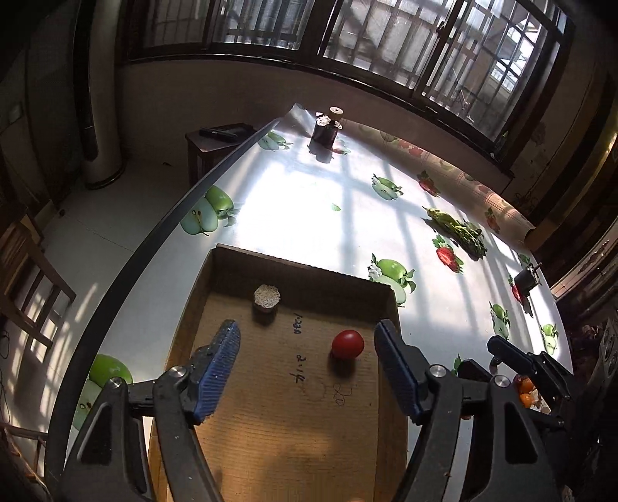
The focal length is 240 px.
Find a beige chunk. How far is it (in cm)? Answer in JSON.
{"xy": [267, 297], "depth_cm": 22.7}
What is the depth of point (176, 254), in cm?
22.7
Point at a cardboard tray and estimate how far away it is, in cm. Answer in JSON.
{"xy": [299, 426], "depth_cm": 17.2}
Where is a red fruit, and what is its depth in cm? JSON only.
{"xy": [348, 344], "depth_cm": 21.0}
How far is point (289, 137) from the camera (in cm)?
48.9
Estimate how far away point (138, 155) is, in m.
1.333
